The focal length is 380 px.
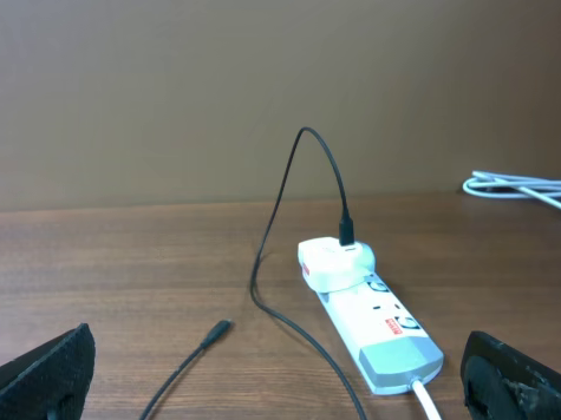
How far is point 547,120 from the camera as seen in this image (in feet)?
1.925

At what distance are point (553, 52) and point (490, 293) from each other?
1.265 ft

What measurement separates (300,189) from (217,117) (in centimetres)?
17.5

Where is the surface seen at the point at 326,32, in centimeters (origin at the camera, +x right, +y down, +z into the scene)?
(6.4, -24.6, 52.9)

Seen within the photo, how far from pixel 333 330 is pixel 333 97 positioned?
0.352 meters

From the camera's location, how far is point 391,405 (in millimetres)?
283

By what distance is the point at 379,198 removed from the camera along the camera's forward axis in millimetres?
623

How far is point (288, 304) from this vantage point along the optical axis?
0.393 m

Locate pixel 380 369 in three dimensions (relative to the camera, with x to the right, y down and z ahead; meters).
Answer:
(0.075, 0.119, 0.285)

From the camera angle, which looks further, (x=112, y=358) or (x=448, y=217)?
(x=448, y=217)

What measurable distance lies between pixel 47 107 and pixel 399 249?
21.48 inches

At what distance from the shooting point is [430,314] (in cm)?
37.2

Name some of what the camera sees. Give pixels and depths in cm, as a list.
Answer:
- socket (373, 325): 32.5 cm

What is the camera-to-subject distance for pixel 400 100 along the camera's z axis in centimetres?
57.1

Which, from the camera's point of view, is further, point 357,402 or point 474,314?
point 474,314

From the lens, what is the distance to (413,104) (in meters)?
0.574

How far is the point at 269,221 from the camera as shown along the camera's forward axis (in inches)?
22.24

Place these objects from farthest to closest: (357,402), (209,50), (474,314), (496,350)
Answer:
1. (209,50)
2. (474,314)
3. (357,402)
4. (496,350)
